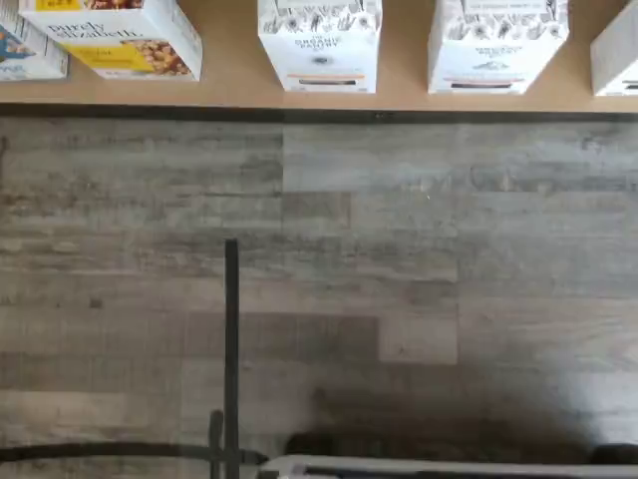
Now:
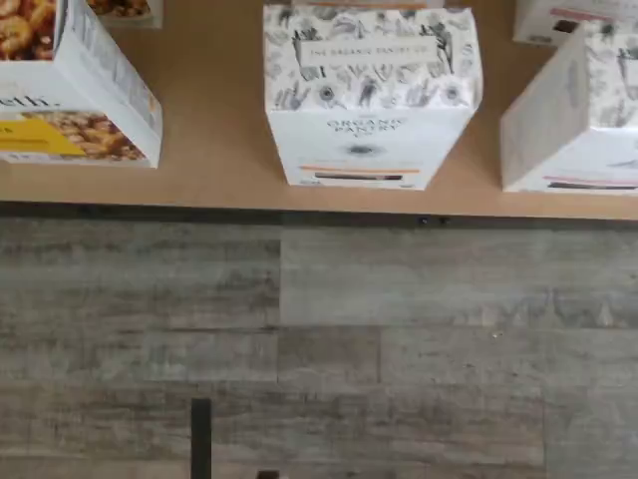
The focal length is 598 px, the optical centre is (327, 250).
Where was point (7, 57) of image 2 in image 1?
[117, 7]
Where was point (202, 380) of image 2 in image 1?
[232, 227]
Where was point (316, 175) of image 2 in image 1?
[300, 81]
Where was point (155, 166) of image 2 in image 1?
[197, 79]
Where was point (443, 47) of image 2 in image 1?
out of view
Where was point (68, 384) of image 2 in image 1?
[145, 229]
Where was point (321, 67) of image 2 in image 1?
[289, 8]
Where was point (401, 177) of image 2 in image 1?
[354, 82]
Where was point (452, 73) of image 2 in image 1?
[363, 10]
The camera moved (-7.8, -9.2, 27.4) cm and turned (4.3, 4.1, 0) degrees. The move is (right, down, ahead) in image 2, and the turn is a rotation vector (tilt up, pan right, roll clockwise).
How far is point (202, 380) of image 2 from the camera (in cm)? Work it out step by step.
Same point in image 1: (232, 227)
Lens distortion: small
Without the rotation = (232, 227) rotated by (-4.3, -4.1, 0) degrees = (188, 272)
Shift in y = 272 − 380 = -108 px
Pixels from centre = 272 − 250 = 22 px
Depth = (focal length × move down − pixels from centre × move ahead) ÷ shift = (598 × (-9.2) − 22 × 27.4) ÷ (-108) = (-5501.6 − 602.8) ÷ (-108) = -6104.4 ÷ (-108) = 56.5 cm
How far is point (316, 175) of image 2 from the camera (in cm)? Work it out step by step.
Same point in image 1: (300, 81)
Lens distortion: small
Without the rotation = (300, 81) rotated by (-4.3, -4.1, 0) degrees = (258, 128)
Shift in x = 258 − 316 = -58 px
Pixels from centre = 258 − 327 = -69 px
Depth = (focal length × move right − pixels from centre × move ahead) ÷ shift = (598 × (-7.8) − (-69) × 27.4) ÷ (-58) = (-4664.4 − (-1890.6)) ÷ (-58) = -2773.8 ÷ (-58) = 47.8 cm
